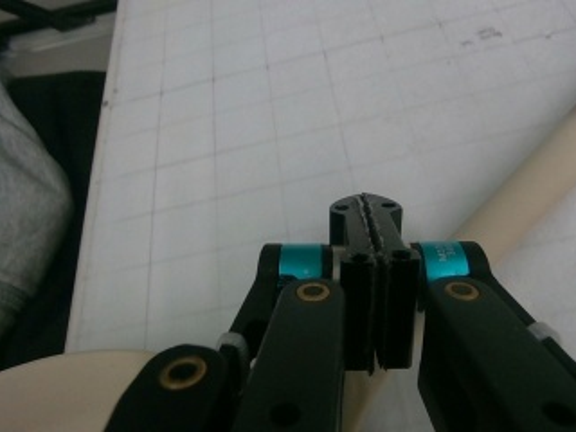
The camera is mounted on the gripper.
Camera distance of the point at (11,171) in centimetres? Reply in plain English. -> The camera sees the point at (11,171) at a depth of 25.5 cm.
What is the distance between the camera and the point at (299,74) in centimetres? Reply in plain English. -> Along the camera's viewing axis, the point at (299,74) is 15.8 cm out.
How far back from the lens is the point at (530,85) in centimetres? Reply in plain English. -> In this image, the depth of the point at (530,85) is roughly 12.9 cm.
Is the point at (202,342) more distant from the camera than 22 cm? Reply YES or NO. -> NO
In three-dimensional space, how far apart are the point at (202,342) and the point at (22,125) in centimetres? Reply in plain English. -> Measured in 3D, the distance from the point at (202,342) to the point at (22,125) is 25.0 cm.
